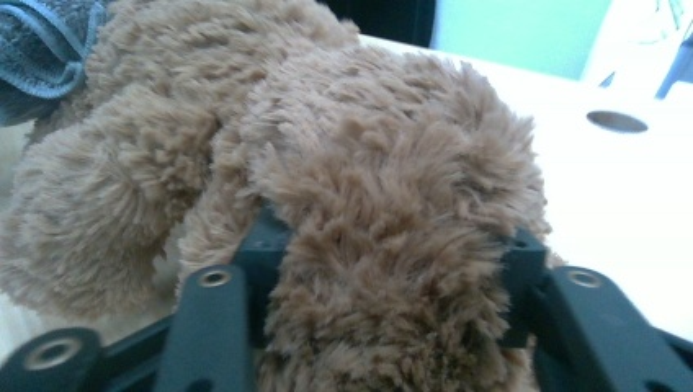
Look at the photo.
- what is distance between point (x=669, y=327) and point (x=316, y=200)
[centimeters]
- 19.2 cm
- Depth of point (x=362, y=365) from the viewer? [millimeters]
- 71 mm
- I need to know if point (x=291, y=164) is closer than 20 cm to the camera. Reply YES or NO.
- YES
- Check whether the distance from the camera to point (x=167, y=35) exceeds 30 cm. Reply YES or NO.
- NO
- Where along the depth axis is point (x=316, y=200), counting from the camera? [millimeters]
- 78 mm
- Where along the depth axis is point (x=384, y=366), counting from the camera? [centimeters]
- 7.0 cm
